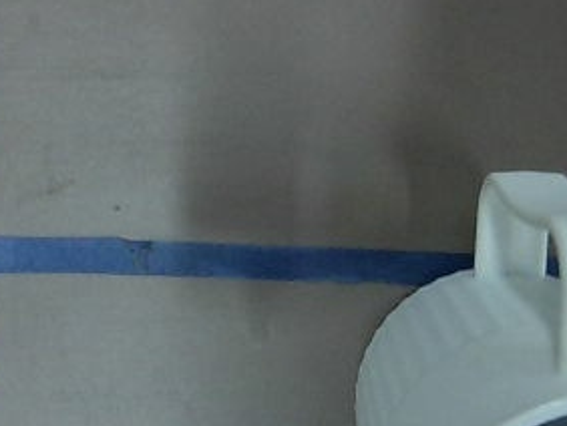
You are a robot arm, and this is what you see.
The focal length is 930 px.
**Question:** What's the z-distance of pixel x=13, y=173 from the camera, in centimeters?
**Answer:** 24.8 cm or so.

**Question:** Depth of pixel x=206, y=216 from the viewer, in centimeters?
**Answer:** Approximately 25.1 cm.

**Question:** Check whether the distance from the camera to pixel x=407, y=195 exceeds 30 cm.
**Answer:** nope

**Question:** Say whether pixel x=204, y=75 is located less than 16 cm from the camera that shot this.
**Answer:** nope

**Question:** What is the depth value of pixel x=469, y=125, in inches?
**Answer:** Close to 9.7 in.

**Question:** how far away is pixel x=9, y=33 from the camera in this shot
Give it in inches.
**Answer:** Somewhere near 9.5 in.

